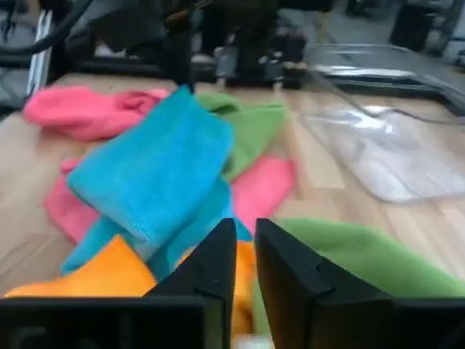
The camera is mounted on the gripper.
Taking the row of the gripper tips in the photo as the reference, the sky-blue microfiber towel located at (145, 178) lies above it.
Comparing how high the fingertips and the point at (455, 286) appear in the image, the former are higher.
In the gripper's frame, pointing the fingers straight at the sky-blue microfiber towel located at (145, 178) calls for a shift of 2.9 inches left and 1.5 inches down.
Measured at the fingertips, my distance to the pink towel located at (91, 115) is 14.7 inches.
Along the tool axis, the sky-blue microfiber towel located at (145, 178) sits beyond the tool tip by 5.9 inches.
